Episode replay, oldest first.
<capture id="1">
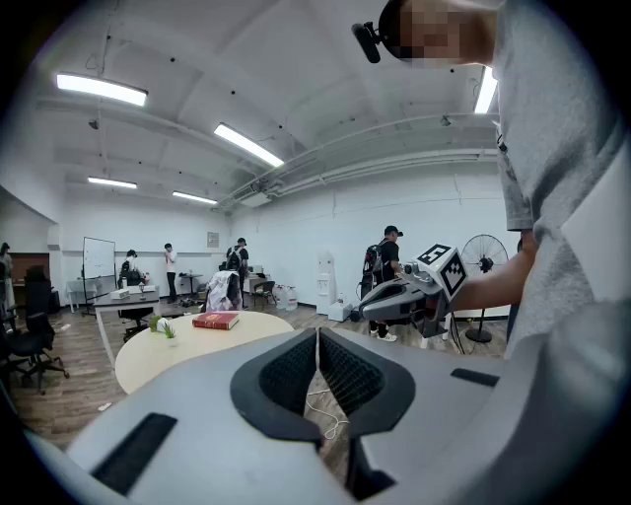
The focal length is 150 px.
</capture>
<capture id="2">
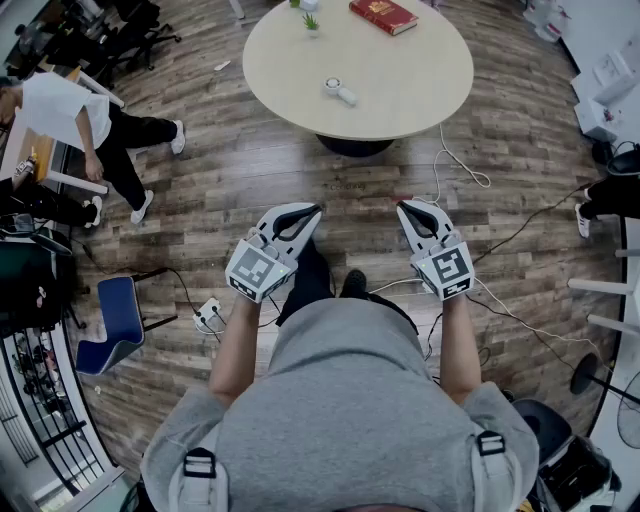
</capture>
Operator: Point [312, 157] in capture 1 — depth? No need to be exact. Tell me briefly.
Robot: Somewhere near 3.1 metres.
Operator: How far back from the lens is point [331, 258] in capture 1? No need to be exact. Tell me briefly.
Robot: That's 3.1 metres.
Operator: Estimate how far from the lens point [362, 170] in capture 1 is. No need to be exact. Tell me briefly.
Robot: I'd say 2.6 metres.
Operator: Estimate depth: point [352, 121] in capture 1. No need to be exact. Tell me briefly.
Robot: 2.3 metres or so.
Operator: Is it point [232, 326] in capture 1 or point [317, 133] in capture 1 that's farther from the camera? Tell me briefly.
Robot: Point [317, 133] in capture 1, it's more distant.
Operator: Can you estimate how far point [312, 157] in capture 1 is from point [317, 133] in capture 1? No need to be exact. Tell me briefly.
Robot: My estimate is 0.6 metres.
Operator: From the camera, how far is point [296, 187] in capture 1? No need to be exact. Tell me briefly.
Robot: Somewhere near 3.3 metres.
